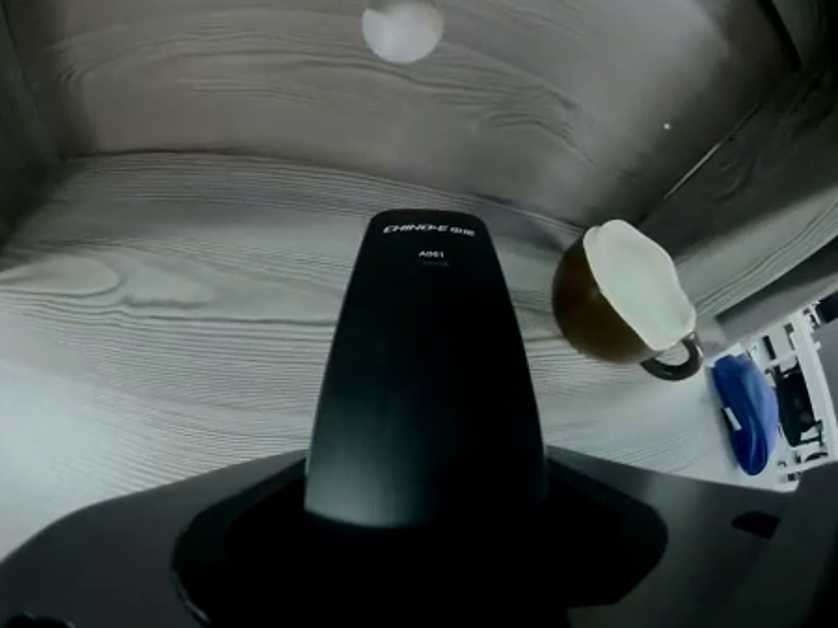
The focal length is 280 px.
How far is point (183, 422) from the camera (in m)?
0.102
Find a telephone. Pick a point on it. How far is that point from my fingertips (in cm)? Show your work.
Where the fingertips would meet: pixel (440, 435), depth ≈ 11.0 cm
Telephone: pixel (425, 371), depth ≈ 10.1 cm
Forward = object depth - fingertip depth = 10.1 - 11.0 = -0.9 cm
Right of the fingertips ≈ -0.6 cm
Down from the fingertips ≈ -2.9 cm
Straight-line distance = √(forward² + right² + down²) = √((-0.9)² + (-0.6)² + (-2.9)²) = 3.1 cm
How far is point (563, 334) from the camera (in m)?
0.199
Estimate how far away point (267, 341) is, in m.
0.134
